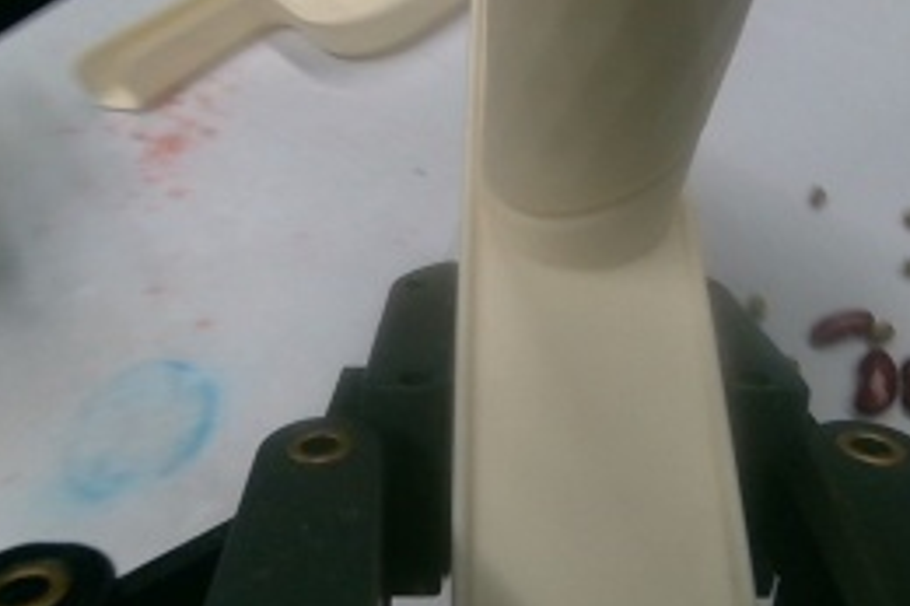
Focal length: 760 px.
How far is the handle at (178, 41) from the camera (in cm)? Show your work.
Physical span: about 3.1 cm
Edges: (159, 10), (198, 73)
Apparent span = sqrt((198 - 159)^2 + (73 - 10)^2) = 74 px
Depth = focal length * physical span / apparent span = 760 * 3.1 / 74 = 31.8 cm
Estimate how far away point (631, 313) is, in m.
0.09
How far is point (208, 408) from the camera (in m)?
0.22
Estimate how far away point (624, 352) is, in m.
0.08
